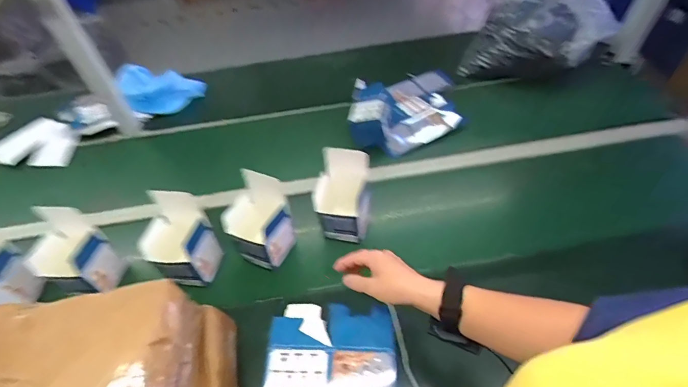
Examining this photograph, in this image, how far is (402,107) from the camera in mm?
959

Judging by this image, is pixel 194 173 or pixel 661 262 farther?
pixel 194 173

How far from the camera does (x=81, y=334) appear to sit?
0.445m

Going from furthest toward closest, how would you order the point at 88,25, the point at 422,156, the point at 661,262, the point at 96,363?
the point at 88,25 → the point at 422,156 → the point at 661,262 → the point at 96,363

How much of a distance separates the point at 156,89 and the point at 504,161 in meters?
0.908

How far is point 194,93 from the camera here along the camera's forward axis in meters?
1.042

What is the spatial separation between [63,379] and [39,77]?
7.560ft

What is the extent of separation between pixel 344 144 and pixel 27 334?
0.732 metres

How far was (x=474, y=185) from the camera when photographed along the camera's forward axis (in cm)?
90.0

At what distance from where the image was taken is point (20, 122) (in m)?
1.066

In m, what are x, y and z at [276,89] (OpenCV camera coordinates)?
(-0.223, -0.344, 1.220)

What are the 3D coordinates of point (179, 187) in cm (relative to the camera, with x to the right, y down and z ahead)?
(-48.4, -1.9, 108.7)

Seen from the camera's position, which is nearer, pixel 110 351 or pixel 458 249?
pixel 110 351

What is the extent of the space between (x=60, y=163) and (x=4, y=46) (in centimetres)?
159.6

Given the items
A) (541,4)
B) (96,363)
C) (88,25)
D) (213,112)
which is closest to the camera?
(96,363)

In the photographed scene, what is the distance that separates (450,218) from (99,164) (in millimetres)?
944

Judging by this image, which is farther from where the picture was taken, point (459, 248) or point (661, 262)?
point (459, 248)

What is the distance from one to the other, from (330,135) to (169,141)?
442mm

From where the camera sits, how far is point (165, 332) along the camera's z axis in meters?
0.447

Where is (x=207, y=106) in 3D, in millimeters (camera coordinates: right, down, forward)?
(-448, -285, 1218)

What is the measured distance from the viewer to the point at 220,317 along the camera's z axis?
58.2cm

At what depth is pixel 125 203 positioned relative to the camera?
106.8 cm

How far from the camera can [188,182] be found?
108.6cm
